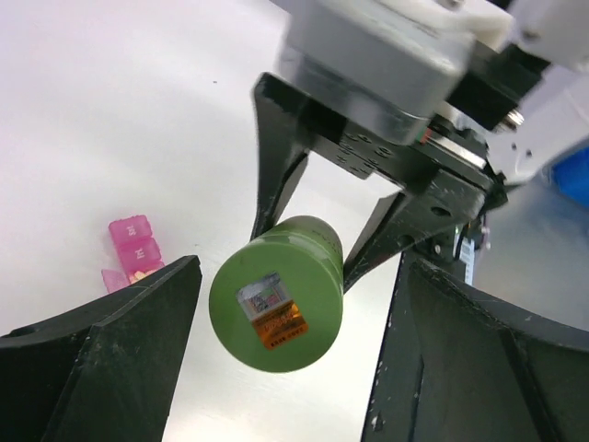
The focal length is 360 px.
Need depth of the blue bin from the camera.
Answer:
around 75.6 cm
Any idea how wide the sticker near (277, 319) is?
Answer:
around 1.7 cm
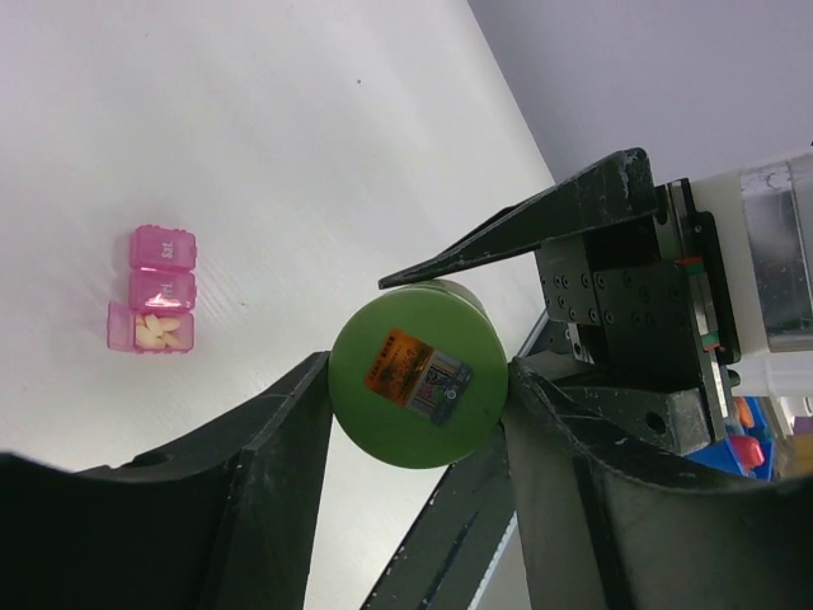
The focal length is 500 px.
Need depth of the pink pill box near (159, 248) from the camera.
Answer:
around 33.4 cm
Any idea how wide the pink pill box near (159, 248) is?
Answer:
around 2.8 cm
